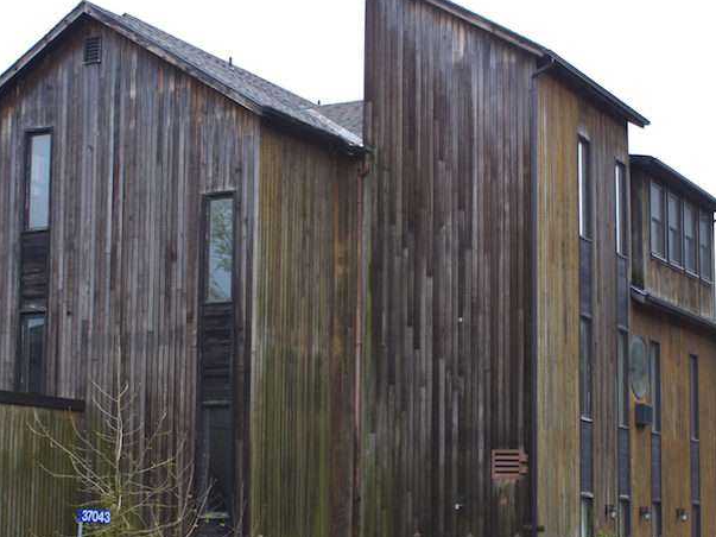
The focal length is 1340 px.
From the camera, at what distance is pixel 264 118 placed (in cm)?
2215

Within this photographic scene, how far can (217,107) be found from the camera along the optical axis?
22.5 metres

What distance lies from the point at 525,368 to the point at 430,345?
70.9 inches

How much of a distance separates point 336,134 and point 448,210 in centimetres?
264

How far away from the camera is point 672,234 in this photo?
33708 mm

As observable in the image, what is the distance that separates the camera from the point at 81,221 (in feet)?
77.1

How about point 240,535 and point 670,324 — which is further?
point 670,324

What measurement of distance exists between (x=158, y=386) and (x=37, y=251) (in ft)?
12.4

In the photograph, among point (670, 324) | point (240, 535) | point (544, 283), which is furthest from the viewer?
point (670, 324)

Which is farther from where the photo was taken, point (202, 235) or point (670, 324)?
point (670, 324)

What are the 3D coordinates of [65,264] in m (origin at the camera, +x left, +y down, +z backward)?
(5.15, -0.08, -23.48)

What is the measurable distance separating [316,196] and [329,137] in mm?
1063

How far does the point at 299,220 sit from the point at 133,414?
4.33 metres

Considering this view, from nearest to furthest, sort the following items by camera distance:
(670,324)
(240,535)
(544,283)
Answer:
(240,535)
(544,283)
(670,324)

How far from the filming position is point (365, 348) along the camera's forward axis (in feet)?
79.6

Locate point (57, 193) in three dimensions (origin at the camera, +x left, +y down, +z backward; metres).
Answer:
(5.38, -1.35, -23.90)

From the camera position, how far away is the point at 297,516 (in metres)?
21.9

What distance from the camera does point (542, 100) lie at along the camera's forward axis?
81.8ft

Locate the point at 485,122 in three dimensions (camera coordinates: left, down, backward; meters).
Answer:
(-2.34, -2.68, -24.93)

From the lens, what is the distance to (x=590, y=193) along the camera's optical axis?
27246 millimetres

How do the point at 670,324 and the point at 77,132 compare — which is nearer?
the point at 77,132

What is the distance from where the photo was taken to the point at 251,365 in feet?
69.6

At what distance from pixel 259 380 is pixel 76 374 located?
3.64m
